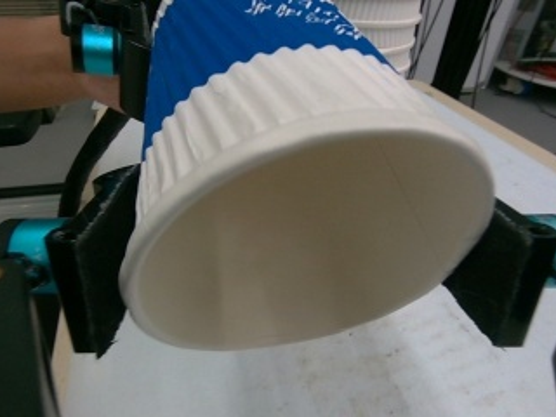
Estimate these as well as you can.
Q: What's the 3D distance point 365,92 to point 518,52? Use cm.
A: Approximately 328.6 cm.
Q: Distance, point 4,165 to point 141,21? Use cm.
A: Approximately 177.2 cm.
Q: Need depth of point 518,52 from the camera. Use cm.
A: Approximately 270.5 cm.
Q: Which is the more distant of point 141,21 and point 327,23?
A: Point 141,21.
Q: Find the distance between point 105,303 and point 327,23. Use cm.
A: Approximately 7.7 cm.
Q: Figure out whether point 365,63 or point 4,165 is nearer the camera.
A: Point 365,63.
